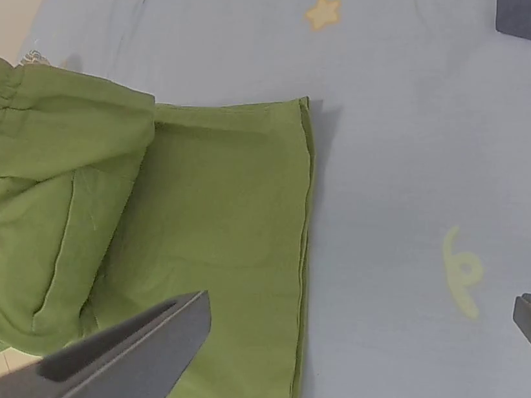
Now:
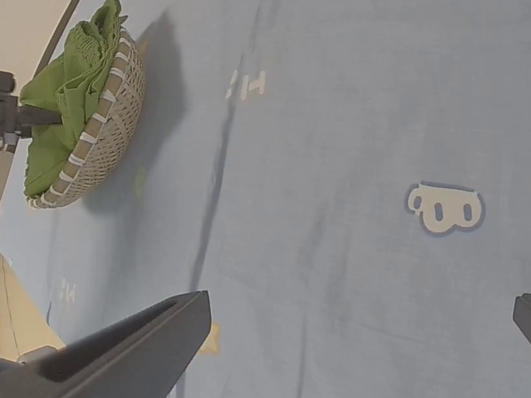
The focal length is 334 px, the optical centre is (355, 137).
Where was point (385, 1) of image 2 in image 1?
[187, 26]
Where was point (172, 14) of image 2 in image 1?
[81, 40]
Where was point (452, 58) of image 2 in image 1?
[209, 70]
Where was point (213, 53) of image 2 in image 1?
[96, 74]
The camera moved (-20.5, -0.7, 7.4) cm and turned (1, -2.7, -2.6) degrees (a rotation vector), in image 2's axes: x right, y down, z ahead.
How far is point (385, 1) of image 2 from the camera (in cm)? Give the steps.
In image 1: (187, 26)
Lens distortion: too large to triangulate
Depth by eye: about 30.0 cm
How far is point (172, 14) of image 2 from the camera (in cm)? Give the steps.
In image 1: (81, 40)
Lens distortion: too large to triangulate
Depth by eye: about 47.3 cm
